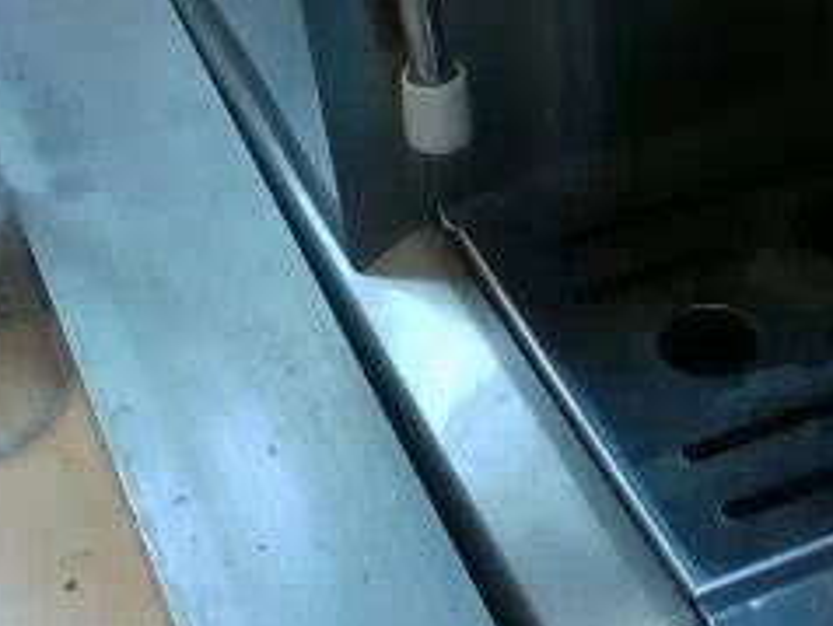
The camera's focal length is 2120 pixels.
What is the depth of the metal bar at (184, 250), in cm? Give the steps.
Real size ≈ 5.0 cm
Opposite edges: (52, 300), (281, 214)
Apparent size = sqrt((281 - 52)^2 + (300 - 214)^2) = 245 px
Depth = focal length * real size / apparent size = 2120 * 5.0 / 245 = 43.3 cm
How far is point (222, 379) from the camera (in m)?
0.408
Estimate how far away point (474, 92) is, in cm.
40.5
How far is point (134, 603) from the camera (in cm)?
44.1
